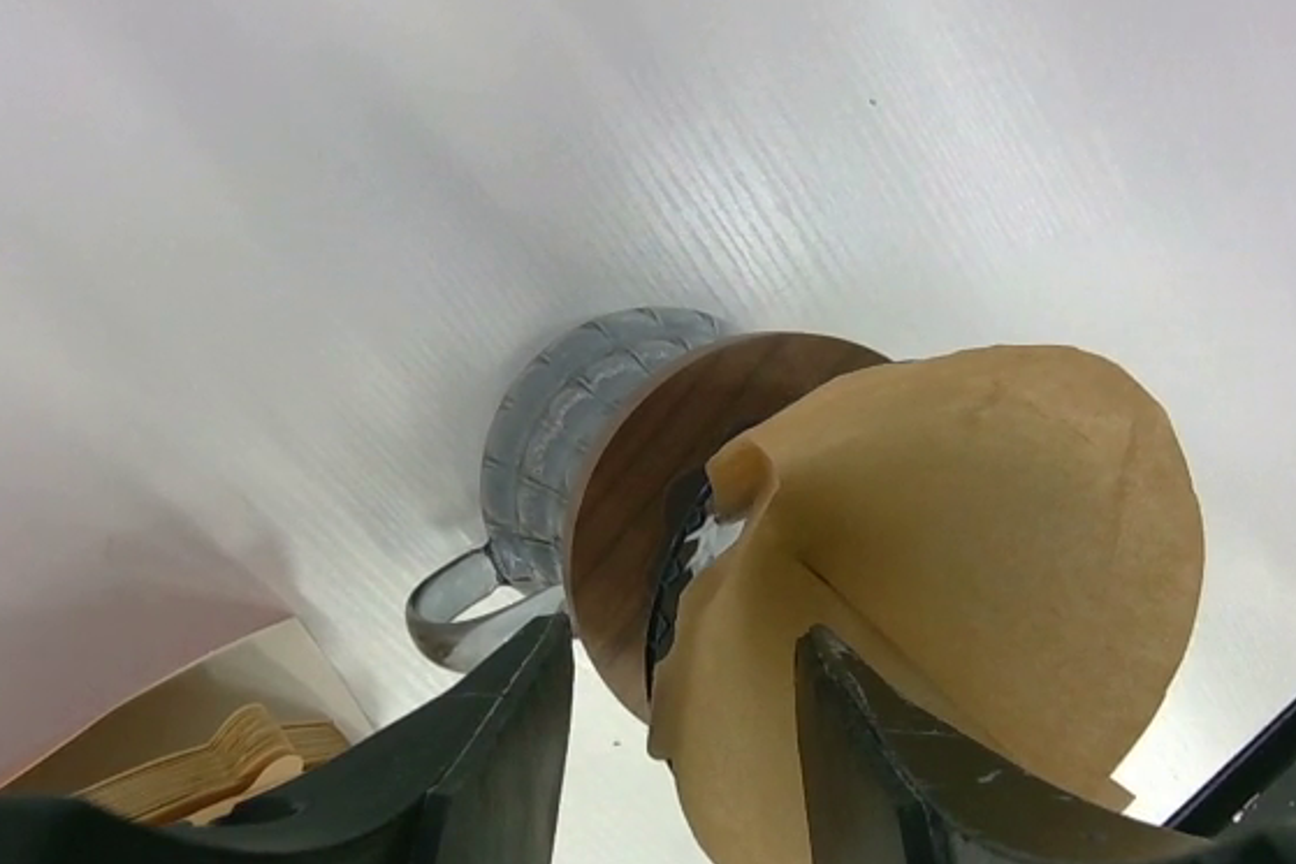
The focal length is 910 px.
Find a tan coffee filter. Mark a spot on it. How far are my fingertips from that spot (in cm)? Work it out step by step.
Where the fingertips would meet: pixel (678, 648), depth ≈ 14.9 cm
Tan coffee filter: pixel (977, 513), depth ≈ 15.5 cm
Ahead = object depth − fingertip depth = 15.5 − 14.9 = 0.6 cm
Right of the fingertips ≈ 5.1 cm
Down from the fingertips ≈ -2.2 cm
Straight-line distance = √(ahead² + right² + down²) = √(0.6² + 5.1² + (-2.2)²) = 5.6 cm
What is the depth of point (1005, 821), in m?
0.072
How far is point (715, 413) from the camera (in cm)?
18.9
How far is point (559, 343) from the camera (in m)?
0.280
